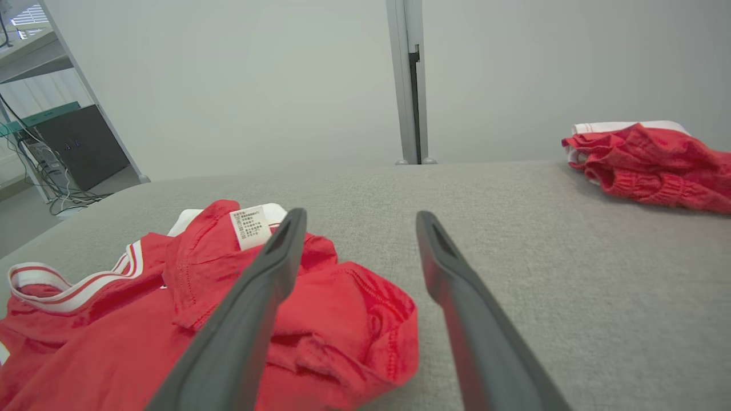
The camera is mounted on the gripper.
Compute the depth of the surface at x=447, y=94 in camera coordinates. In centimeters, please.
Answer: Depth: 59.7 centimeters.
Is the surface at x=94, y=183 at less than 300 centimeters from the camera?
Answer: yes
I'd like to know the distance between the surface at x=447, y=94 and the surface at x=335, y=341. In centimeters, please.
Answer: roughly 58.2 centimeters
